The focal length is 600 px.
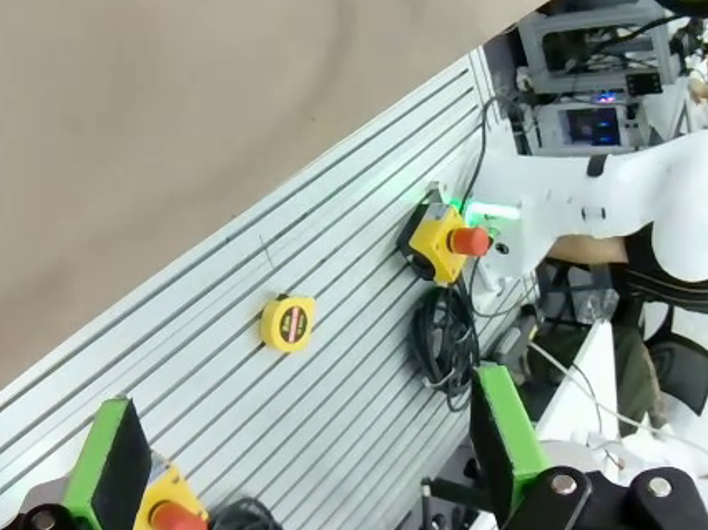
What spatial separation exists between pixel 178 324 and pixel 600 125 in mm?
2601

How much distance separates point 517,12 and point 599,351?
0.766 m

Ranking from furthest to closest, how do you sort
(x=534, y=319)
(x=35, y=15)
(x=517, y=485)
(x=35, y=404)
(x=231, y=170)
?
(x=534, y=319), (x=35, y=404), (x=231, y=170), (x=35, y=15), (x=517, y=485)

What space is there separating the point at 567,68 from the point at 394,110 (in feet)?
7.218

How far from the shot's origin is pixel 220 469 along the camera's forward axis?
610 millimetres

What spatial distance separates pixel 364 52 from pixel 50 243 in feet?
1.042

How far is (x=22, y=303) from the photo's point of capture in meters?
0.308

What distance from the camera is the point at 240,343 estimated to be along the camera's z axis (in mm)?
614

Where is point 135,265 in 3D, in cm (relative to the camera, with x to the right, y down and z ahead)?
(-13.7, 0.1, 36.3)

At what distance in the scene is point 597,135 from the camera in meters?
2.705

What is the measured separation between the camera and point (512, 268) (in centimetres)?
91.7

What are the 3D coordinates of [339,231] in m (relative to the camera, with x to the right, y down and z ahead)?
(-0.016, -0.039, 0.709)

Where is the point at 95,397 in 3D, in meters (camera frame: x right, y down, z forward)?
(-0.227, 0.121, 0.495)

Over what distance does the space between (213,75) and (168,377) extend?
0.299 metres

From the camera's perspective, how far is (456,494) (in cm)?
66.1

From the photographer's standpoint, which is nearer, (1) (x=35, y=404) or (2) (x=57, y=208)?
(2) (x=57, y=208)

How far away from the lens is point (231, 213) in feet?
1.370

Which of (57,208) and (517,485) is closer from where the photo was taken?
(517,485)

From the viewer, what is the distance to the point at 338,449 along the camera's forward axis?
749mm

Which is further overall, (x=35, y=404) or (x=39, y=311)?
(x=35, y=404)

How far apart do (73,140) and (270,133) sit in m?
0.155

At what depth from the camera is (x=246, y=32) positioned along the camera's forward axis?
408mm

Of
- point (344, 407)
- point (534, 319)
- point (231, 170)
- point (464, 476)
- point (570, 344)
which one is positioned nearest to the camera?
point (231, 170)
